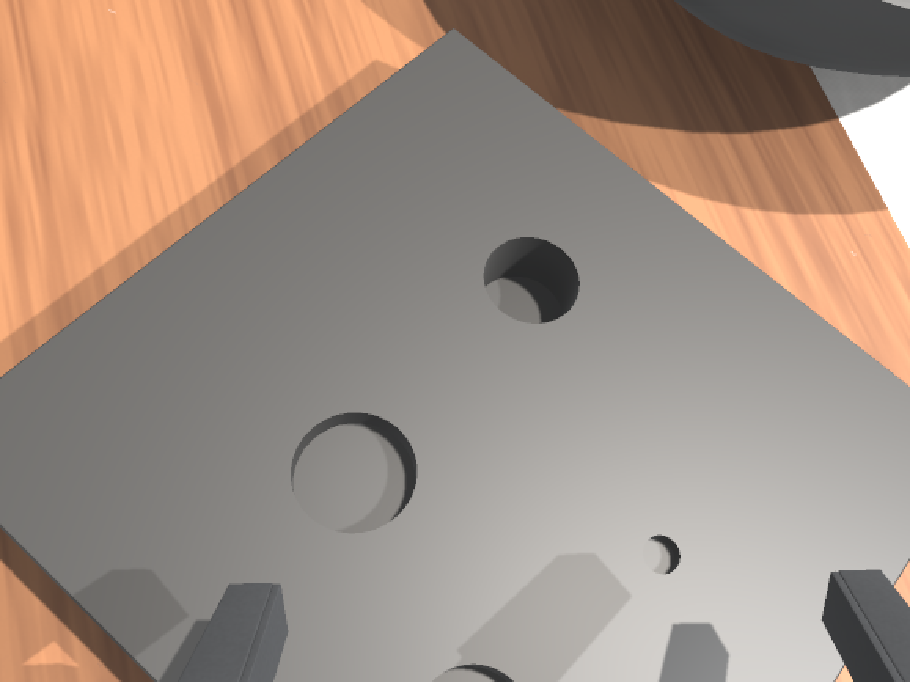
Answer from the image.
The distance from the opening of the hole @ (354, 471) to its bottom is 0.007 m.
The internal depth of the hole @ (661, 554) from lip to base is 0.004 m.
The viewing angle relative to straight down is 25°.
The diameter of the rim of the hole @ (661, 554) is 0.008 m.
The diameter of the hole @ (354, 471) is 0.025 m.
